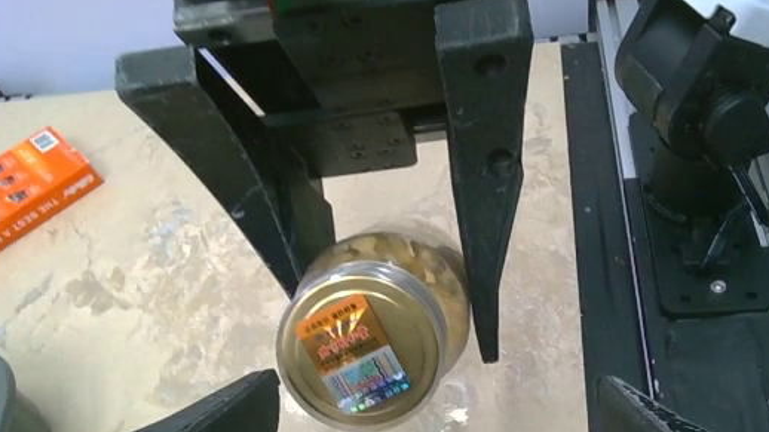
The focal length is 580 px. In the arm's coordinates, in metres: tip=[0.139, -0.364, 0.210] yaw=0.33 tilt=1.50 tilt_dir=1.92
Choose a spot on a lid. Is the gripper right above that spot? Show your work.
Lid: at (360, 343)
Where the gripper would land: (434, 392)
Offset right in the image ≈ -0.012 m
Offset up in the image ≈ 0.001 m
Image right, in the arm's axes = (cos(yaw), sin(yaw)) = (cos(0.33), sin(0.33)) = (0.946, 0.324)
Image up, in the arm's axes = (-sin(yaw), cos(yaw)) = (-0.324, 0.946)
Move = offset right × image right + offset up × image up = -0.012 × (0.946, 0.324) + 0.001 × (-0.324, 0.946) = (-0.012, -0.003) m
Target = tip + move = (0.139, -0.364) + (-0.012, -0.003) = (0.127, -0.367) m
Distance to move = √((-0.012)² + (-0.003)²) = 0.012 m
Lined up (within 0.02 m)? 0.012 < 0.02, so yes
